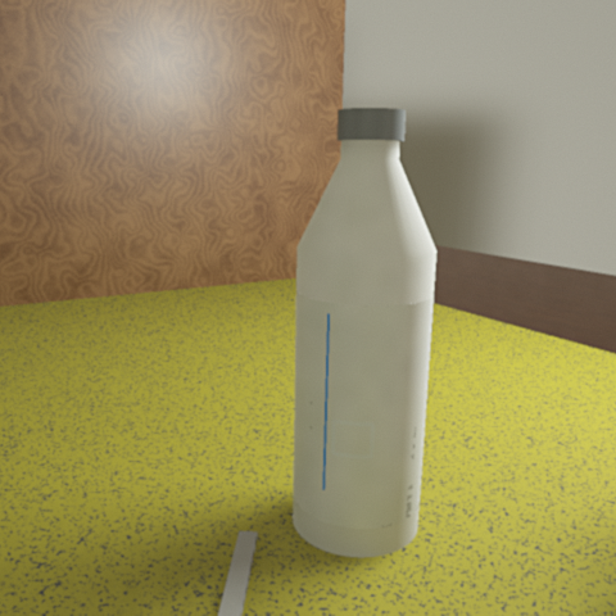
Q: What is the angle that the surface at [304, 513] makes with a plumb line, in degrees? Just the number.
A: 1
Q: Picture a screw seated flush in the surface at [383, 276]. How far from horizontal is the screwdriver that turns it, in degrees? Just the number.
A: 0
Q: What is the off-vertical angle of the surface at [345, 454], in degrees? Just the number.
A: 0
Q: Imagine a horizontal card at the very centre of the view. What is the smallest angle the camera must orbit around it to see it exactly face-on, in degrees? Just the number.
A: 77
